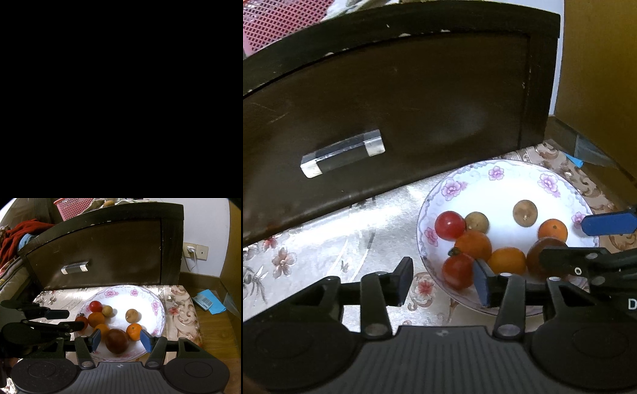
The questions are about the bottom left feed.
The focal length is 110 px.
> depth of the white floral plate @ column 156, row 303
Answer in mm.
215 mm
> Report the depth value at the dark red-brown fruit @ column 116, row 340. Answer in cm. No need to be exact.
17 cm
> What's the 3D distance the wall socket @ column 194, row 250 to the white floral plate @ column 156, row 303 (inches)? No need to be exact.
20 in
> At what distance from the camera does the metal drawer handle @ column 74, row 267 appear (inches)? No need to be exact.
11 in
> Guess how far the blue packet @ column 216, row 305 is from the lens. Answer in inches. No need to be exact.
20 in
